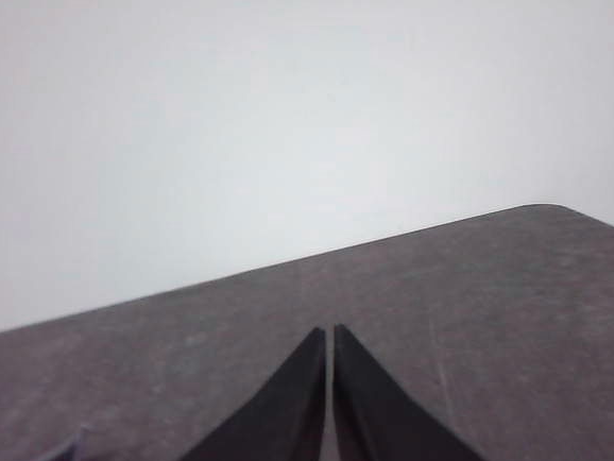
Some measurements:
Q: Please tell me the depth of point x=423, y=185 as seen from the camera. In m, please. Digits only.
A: 0.721
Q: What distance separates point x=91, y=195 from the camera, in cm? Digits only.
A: 70.6
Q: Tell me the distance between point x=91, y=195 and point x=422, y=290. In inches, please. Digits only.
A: 19.0
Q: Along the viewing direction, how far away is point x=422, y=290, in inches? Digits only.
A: 22.0
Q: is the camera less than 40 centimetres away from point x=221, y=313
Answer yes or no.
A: no
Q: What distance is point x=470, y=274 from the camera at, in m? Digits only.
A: 0.569
